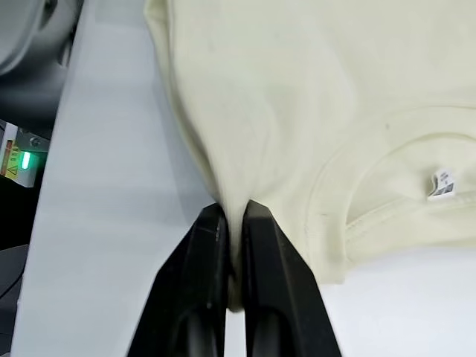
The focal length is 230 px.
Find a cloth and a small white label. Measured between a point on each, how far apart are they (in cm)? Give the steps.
Cloth: at (321, 109), depth ~ 11.8 cm
Small white label: at (442, 178), depth ~ 12.2 cm
Difference in the image plane ~ 7.6 cm
Depth difference = 12.2 - 11.8 = 0.4 cm
Distance = sqrt(difference in the image plane**2 + depth difference**2) = sqrt(7.6**2 + 0.4**2) = 7.6 cm
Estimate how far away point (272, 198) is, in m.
0.104
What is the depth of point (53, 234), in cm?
11.9
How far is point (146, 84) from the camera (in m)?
0.123
